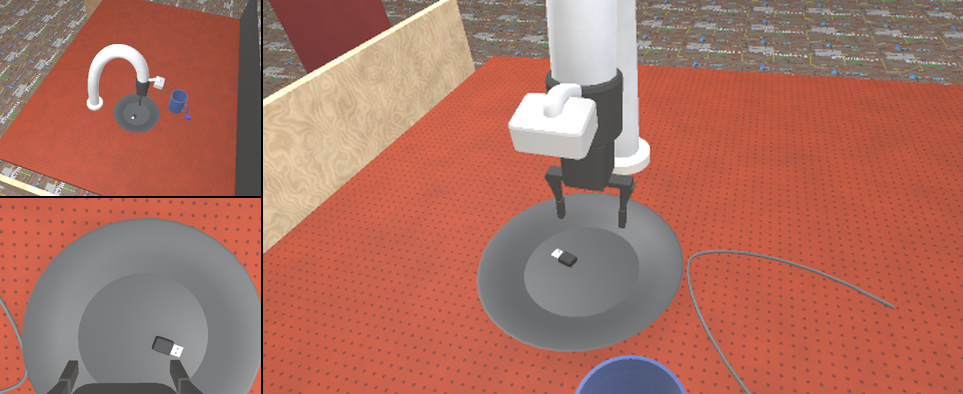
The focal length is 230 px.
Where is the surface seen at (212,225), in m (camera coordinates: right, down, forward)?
(0.086, -0.074, 0.246)

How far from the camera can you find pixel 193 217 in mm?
244

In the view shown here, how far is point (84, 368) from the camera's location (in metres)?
0.254

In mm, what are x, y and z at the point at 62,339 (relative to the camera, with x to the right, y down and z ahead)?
(-72, 46, 243)

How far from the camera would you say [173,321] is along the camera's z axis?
0.254 m

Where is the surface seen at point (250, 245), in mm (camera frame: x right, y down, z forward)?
(128, -54, 252)

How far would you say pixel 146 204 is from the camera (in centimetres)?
23.8

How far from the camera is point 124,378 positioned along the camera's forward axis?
25.9 centimetres

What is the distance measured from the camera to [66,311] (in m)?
0.239

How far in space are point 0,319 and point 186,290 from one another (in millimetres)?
201

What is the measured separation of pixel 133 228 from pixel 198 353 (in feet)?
0.503

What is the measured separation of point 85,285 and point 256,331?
18.4 cm

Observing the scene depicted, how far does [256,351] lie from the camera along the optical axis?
0.814 ft

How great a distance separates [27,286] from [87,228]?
8.7cm

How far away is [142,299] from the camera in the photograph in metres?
0.248

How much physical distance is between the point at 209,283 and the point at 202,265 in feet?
0.067

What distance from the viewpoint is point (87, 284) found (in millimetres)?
238
